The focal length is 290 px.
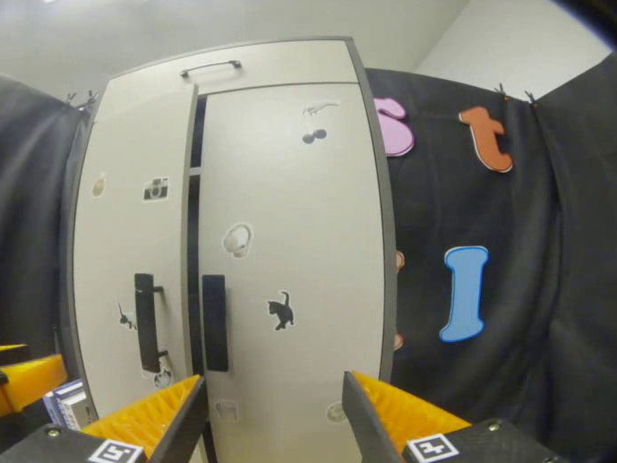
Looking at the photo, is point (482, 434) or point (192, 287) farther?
point (192, 287)

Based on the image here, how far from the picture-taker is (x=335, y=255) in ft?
1.202

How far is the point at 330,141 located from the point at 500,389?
103.4 cm

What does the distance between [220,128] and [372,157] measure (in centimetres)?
23.1

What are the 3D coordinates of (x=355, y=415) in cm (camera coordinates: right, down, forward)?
(2.7, 10.0, 11.2)

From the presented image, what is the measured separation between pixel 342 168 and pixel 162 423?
1.226 feet

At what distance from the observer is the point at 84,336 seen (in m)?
0.308

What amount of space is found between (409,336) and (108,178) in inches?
32.64

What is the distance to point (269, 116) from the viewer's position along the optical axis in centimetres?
40.7

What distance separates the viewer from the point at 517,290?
714mm

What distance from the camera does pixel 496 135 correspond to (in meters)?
0.760

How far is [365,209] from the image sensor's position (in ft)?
1.234

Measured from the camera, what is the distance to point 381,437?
3.06 inches

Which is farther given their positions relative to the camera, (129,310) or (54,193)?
(54,193)

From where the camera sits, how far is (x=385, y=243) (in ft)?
1.206

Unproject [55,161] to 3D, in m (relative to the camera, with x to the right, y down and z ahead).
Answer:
(-0.765, -0.279, 0.614)

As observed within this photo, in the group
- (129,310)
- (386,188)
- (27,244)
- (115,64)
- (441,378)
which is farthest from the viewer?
(115,64)

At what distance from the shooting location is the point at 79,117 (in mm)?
697

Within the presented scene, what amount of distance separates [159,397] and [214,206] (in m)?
0.313

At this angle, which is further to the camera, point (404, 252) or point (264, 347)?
point (404, 252)

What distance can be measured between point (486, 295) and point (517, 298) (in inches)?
4.93

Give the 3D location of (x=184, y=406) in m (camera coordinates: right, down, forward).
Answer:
(-0.055, 0.090, 0.099)

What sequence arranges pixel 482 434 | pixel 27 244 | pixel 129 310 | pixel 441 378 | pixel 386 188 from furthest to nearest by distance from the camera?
1. pixel 441 378
2. pixel 27 244
3. pixel 386 188
4. pixel 129 310
5. pixel 482 434
